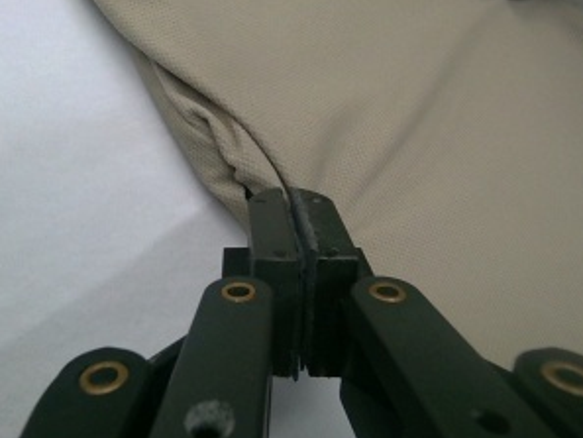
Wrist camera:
> Let me know the depth of the spot at (405,199).
13.0 centimetres
> Taking depth into account, what's the distance between the spot at (405,199) and the fabric located at (417,132)?
3.0 centimetres
> The fabric located at (417,132) closer than the spot at (578,50)?
yes
> What distance is there between the spot at (578,50) and the spot at (165,114)?
19.4 centimetres
> I'd like the distance from the camera to the spot at (525,112).
17.2 centimetres
> How much distance separates the camera from the spot at (50,179)?
10.7 centimetres
